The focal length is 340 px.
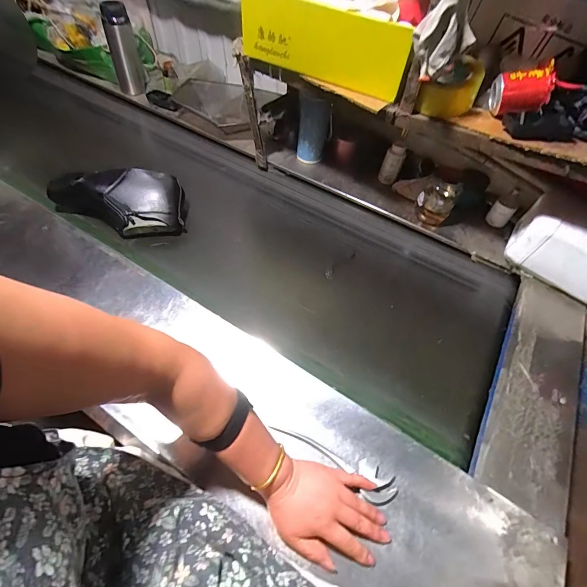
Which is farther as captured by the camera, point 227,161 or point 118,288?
point 227,161

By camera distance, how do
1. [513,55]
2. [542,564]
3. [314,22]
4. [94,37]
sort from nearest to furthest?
[542,564], [314,22], [513,55], [94,37]

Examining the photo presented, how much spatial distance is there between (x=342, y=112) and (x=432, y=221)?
364 millimetres

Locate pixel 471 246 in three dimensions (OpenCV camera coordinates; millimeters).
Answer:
(420, -112, 808)

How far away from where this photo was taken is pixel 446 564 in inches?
17.15

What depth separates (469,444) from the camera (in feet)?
1.769

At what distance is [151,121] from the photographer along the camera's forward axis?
1.055 m

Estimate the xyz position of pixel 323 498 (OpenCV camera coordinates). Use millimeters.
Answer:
(37, 257, 429)

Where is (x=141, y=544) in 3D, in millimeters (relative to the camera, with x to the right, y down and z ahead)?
(-153, 252, 344)

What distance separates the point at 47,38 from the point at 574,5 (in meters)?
1.372

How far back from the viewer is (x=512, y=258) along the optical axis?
0.757 metres

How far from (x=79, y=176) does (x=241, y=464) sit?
2.219ft

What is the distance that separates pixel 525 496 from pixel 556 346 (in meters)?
0.311

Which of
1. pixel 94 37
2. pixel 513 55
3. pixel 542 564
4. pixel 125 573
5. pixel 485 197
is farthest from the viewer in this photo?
pixel 94 37

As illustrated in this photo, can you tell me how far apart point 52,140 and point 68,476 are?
1262 mm

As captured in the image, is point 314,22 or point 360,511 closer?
point 360,511

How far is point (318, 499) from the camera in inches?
16.85

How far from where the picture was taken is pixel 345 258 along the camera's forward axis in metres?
0.779

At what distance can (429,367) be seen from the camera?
2.029 ft

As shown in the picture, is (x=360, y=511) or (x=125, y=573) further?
(x=360, y=511)

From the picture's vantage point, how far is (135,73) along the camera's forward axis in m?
1.080

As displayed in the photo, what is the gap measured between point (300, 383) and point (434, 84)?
0.574 meters

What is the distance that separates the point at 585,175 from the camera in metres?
0.554
